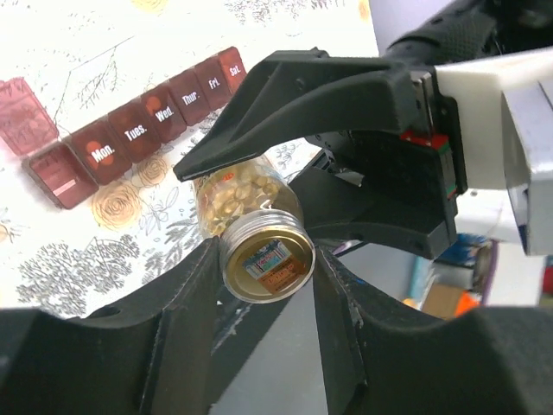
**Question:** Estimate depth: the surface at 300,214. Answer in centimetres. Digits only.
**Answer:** 16.3

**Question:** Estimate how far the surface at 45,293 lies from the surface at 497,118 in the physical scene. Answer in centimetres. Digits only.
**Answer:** 27.7

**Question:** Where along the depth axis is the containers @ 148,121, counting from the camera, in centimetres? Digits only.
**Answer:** 25.1

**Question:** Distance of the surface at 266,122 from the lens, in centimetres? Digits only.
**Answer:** 14.9

